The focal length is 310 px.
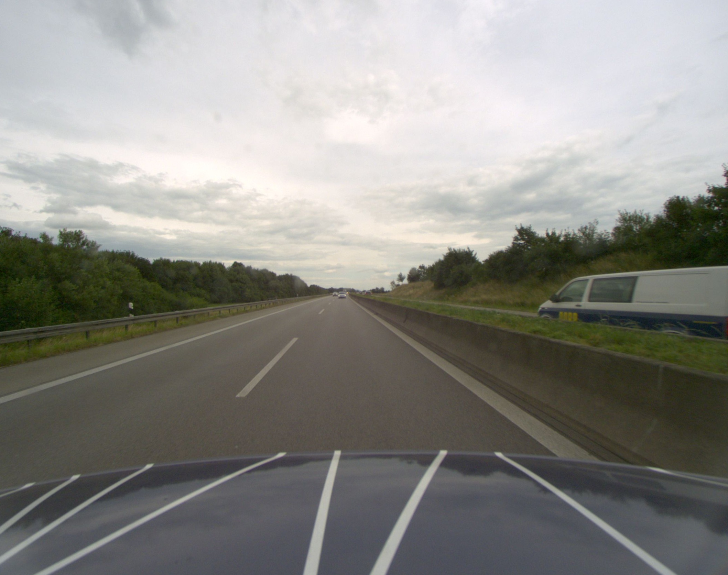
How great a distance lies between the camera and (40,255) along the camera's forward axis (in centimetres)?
2835

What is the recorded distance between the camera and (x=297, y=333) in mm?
12538

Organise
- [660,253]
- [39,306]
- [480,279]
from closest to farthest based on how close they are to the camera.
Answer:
[39,306] → [660,253] → [480,279]

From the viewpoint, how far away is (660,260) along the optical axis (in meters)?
25.5

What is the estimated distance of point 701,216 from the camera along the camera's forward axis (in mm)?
20594

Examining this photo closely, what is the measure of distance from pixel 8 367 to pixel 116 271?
141 ft

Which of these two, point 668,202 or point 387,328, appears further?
point 668,202

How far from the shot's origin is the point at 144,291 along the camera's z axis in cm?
4411

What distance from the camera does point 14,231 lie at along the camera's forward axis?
3656 cm

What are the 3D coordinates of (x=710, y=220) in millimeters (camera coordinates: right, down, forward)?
(20356, -3894, 20516)

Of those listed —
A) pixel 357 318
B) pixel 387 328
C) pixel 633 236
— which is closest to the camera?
pixel 387 328

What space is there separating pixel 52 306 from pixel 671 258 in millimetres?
52605

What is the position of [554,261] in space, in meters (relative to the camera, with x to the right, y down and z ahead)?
(20.34, -2.70, 35.95)

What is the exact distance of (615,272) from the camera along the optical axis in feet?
93.8

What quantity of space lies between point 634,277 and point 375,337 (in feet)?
84.7

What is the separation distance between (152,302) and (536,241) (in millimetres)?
50937

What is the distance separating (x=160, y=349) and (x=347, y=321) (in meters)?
9.11

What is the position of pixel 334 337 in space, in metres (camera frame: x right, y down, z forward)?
(-1.14, 1.82, 11.22)

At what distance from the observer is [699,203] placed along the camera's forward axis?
22229 millimetres

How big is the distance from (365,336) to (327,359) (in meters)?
3.78

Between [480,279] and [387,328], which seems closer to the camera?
[387,328]

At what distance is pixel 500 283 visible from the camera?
47.0 m

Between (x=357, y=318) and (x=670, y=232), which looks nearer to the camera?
(x=357, y=318)
